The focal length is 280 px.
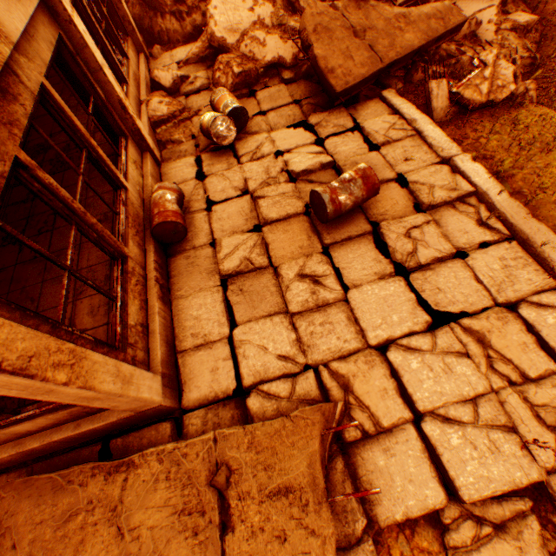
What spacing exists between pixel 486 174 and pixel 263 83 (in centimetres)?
565

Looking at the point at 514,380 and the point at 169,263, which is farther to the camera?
the point at 169,263

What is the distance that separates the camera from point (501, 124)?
5293 millimetres

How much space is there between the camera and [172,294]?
4277mm

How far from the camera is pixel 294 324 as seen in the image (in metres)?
3.78

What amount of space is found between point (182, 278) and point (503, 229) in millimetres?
4776

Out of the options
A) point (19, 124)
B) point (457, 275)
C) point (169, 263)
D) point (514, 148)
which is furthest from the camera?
point (514, 148)

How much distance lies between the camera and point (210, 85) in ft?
24.2

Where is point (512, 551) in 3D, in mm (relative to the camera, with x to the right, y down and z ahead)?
(2102, 2453, 2496)

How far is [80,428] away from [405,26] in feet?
30.0

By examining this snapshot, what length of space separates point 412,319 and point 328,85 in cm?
485

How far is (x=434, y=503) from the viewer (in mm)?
2693

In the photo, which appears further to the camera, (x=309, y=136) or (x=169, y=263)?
(x=309, y=136)

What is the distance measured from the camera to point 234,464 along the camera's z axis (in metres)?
2.66

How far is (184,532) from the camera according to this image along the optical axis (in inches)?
97.4

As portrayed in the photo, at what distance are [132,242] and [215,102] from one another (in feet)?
13.1

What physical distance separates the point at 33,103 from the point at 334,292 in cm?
393

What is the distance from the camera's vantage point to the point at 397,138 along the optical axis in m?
5.17

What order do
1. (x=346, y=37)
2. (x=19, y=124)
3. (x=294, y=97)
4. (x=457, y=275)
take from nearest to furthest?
1. (x=19, y=124)
2. (x=457, y=275)
3. (x=346, y=37)
4. (x=294, y=97)

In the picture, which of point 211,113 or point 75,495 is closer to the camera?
point 75,495

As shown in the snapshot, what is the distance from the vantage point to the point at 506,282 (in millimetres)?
3582

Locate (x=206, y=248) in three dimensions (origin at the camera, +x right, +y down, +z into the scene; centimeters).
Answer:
(-119, -48, 463)

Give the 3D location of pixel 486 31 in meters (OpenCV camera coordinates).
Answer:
(5.43, -6.42, 7.25)
